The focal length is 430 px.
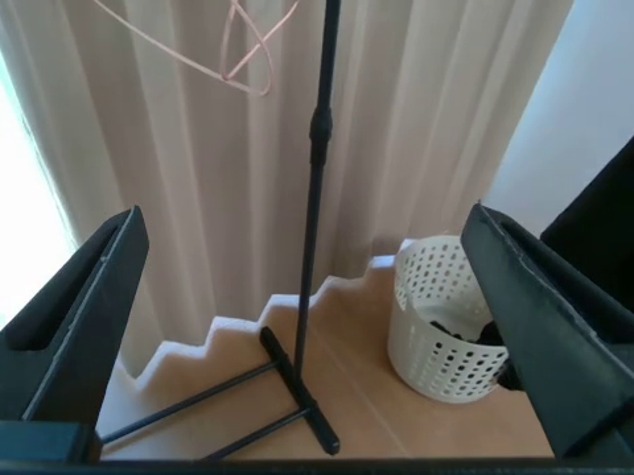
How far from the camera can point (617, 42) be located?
3.984ft

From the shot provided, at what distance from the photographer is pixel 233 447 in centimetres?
108.0

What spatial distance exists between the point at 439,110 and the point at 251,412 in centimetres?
98.1

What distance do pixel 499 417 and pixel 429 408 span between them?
0.632ft

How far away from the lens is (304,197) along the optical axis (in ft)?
3.836

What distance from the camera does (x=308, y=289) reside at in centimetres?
94.6

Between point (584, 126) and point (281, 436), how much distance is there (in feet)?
4.085

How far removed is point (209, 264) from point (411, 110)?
68.1 cm

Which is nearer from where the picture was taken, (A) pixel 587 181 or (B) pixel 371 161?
(B) pixel 371 161

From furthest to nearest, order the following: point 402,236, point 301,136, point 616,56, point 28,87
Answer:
point 402,236 > point 616,56 > point 301,136 > point 28,87

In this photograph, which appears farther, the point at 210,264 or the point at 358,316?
the point at 358,316

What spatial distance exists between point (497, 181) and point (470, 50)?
2.085 feet

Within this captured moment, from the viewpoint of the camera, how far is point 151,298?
3.635 feet

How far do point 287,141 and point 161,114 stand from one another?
348 mm

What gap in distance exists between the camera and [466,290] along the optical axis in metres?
1.387

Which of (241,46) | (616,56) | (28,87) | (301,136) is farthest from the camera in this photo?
(616,56)

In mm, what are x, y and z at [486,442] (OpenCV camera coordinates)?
(447, 546, 1183)

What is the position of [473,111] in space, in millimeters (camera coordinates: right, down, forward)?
(457, -373, 1320)

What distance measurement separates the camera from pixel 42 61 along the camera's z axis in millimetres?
613

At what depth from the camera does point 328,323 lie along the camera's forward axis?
142.4 centimetres

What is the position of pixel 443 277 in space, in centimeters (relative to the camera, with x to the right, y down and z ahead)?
(38.6, 12.5, 137.8)

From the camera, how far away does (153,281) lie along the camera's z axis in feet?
3.489

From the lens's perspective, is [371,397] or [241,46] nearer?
[241,46]
